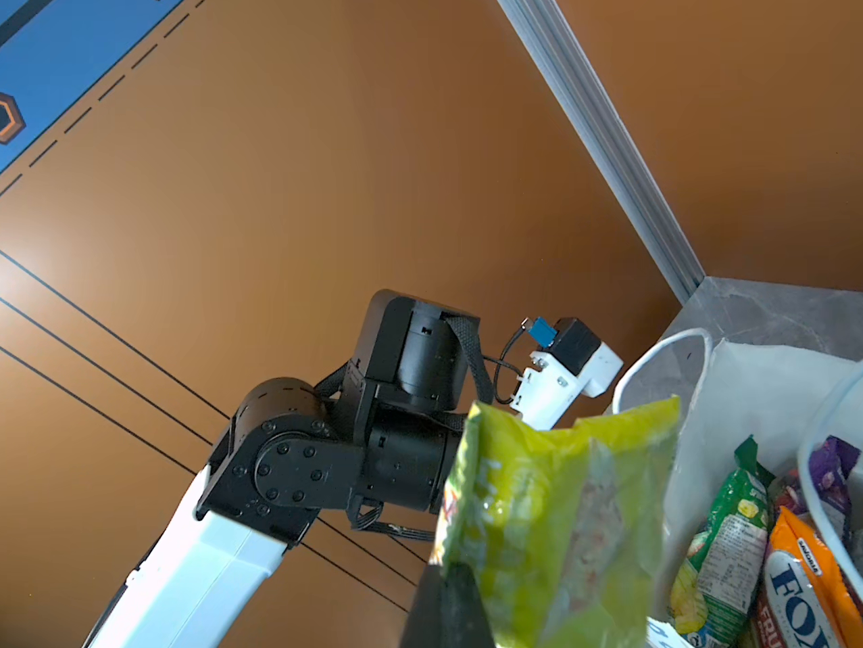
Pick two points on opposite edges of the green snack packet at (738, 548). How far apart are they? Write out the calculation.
Physical size ≈ 5.1 cm
Endpoints: (694, 539), (764, 554)
Size in pixels = sqrt((764 - 694)^2 + (554 - 539)^2) = 72 px
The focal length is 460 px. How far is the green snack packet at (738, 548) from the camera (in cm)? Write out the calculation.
Depth = focal length * physical size / size in pixels = 460 * 5.1 / 72 = 32.6 cm
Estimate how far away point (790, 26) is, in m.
0.43
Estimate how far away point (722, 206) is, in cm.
65.0
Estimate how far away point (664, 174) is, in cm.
68.1
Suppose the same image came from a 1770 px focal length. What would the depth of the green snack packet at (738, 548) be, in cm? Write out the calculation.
Depth = focal length * physical size / size in pixels = 1770 * 5.1 / 72 = 125.4 cm
